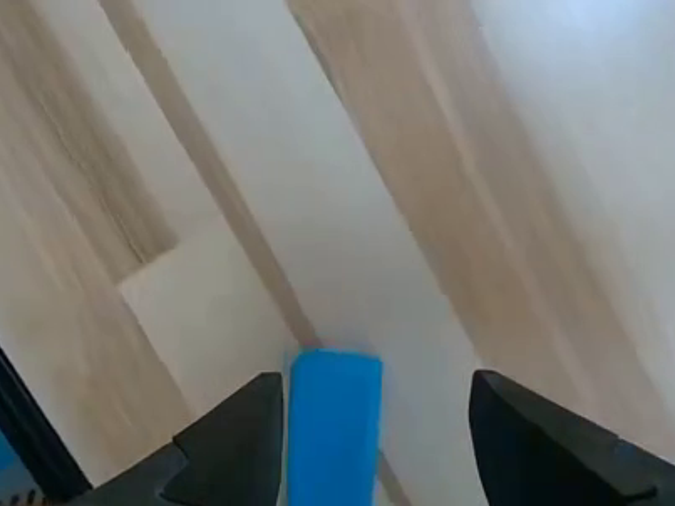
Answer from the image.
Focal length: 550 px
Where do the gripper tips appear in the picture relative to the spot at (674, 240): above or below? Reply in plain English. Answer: The gripper tips appear below the spot at (674, 240) in the picture.
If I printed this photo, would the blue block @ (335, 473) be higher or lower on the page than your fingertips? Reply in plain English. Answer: The blue block @ (335, 473) is lower in the photo.
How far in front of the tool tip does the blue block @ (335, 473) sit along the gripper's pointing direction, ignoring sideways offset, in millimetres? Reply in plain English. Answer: To be level with the blue block @ (335, 473), the gripper must still advance 27 mm.
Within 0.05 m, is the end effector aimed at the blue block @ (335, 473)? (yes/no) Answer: yes
